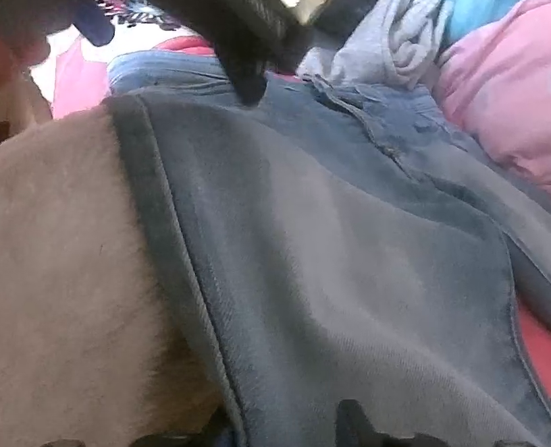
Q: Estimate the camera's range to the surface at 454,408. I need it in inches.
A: 6.4 inches
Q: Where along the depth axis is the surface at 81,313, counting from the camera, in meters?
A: 0.155 meters
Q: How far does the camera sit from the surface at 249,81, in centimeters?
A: 21.2 centimeters
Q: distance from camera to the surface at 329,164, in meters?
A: 0.287 meters
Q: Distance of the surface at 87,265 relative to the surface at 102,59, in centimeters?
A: 30.0 centimeters
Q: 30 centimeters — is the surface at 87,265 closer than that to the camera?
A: Yep
